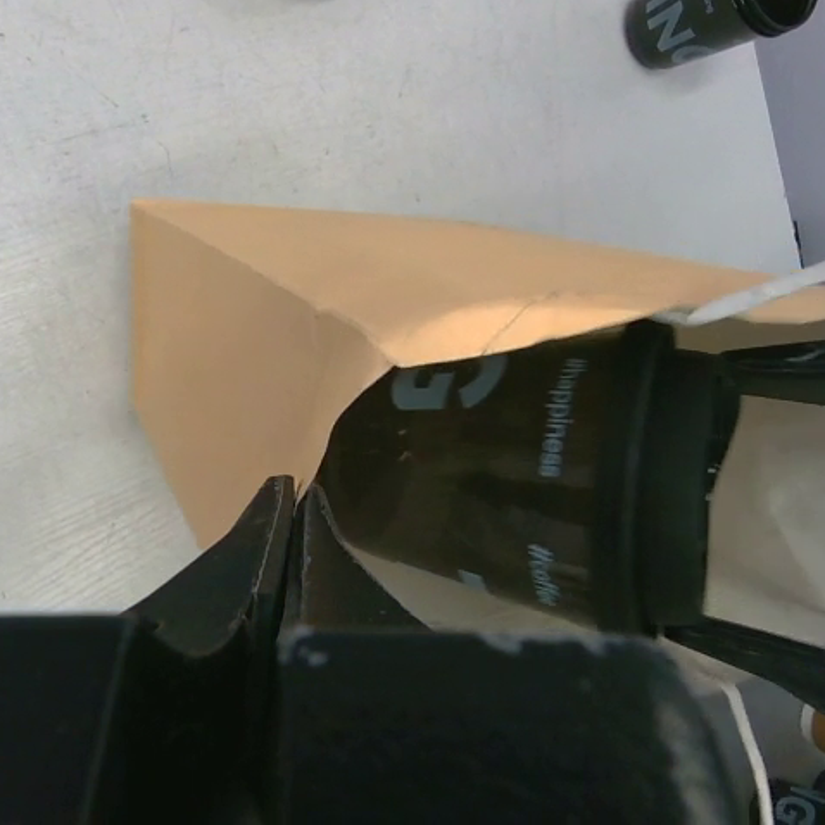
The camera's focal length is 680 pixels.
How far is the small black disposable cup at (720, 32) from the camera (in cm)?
47.4
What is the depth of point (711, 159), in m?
0.591
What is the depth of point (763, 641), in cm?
16.9
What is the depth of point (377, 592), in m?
0.086
